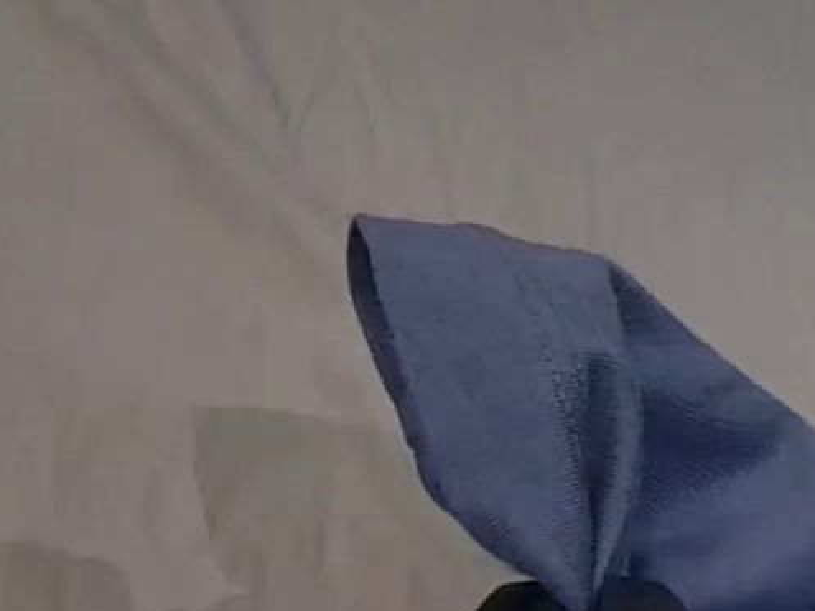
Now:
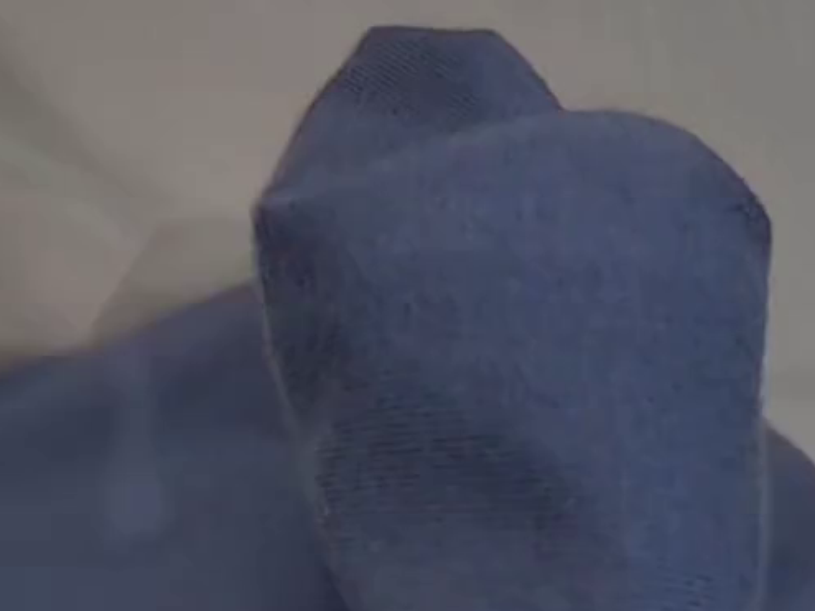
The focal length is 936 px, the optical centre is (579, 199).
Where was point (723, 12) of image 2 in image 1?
out of view
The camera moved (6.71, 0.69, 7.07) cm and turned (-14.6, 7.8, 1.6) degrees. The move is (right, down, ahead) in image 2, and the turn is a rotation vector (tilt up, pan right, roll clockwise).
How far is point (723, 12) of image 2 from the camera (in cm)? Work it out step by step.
In image 1: out of view, so can't triangulate
Depth ~ 36.8 cm
